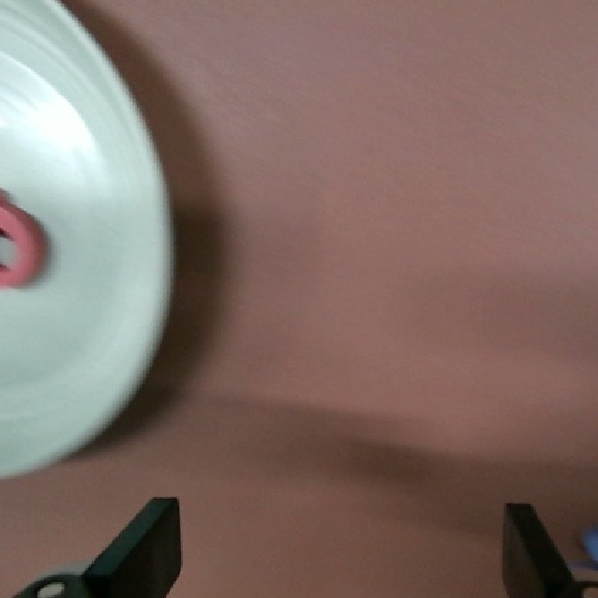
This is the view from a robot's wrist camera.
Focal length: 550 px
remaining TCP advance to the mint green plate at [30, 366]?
0.064 meters.
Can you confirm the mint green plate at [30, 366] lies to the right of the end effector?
No.
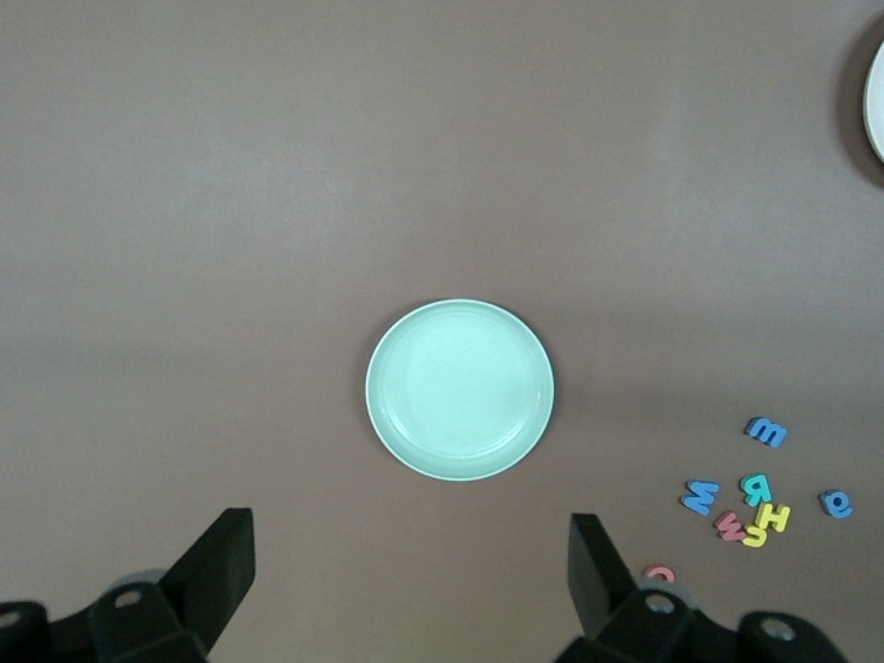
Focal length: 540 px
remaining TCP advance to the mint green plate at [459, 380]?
0.422 meters.
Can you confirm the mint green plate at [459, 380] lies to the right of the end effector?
Yes.
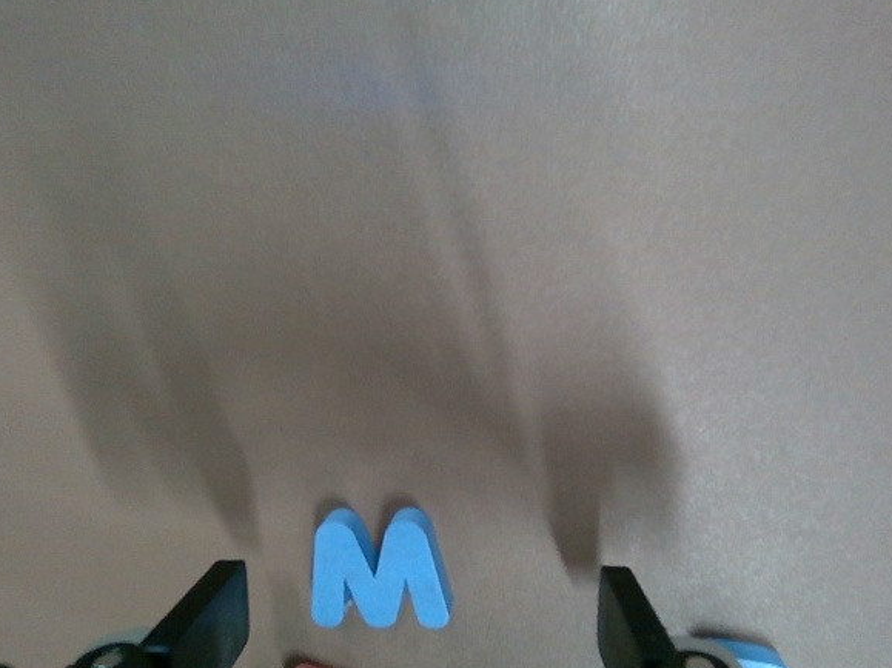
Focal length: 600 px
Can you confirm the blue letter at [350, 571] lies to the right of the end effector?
No.
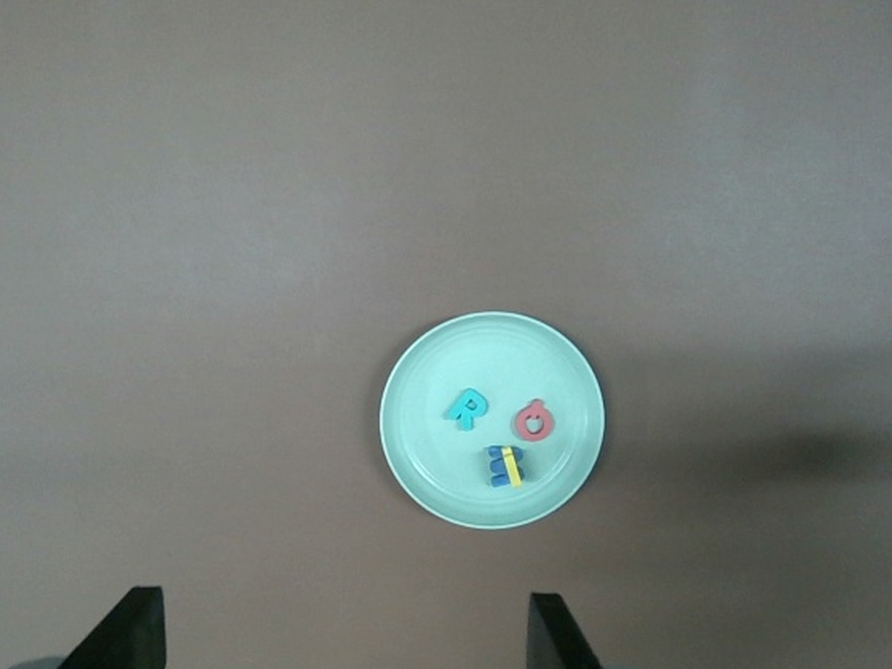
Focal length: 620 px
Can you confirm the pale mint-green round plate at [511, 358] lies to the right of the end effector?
Yes.
